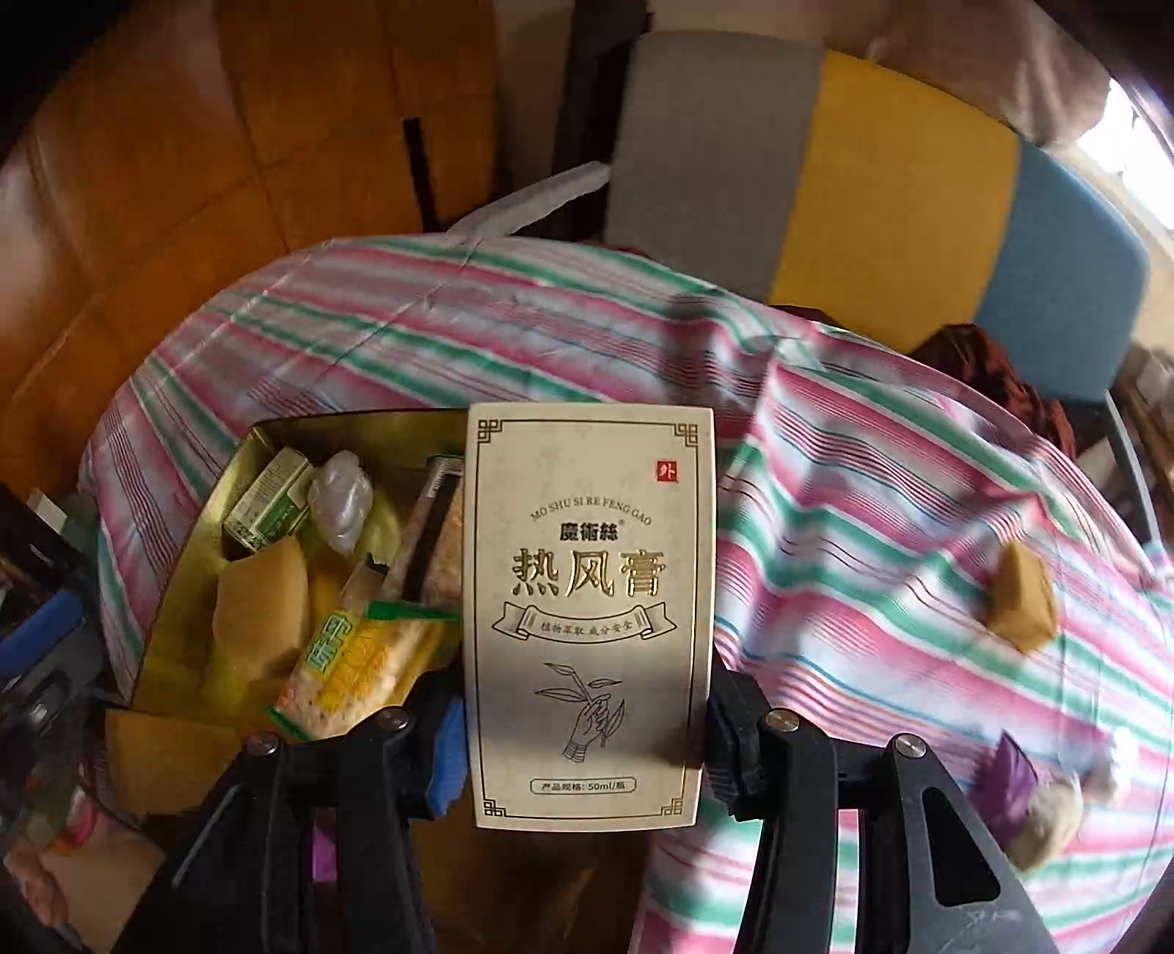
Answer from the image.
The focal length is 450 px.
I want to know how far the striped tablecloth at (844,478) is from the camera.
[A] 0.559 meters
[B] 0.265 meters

B

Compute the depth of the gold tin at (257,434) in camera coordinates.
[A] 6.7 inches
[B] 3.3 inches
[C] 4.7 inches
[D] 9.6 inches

D

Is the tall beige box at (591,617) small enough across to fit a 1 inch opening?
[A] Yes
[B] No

B

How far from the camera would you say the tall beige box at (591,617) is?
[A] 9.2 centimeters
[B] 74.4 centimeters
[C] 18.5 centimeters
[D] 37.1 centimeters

A

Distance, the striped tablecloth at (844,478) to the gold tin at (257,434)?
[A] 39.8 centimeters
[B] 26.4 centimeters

A

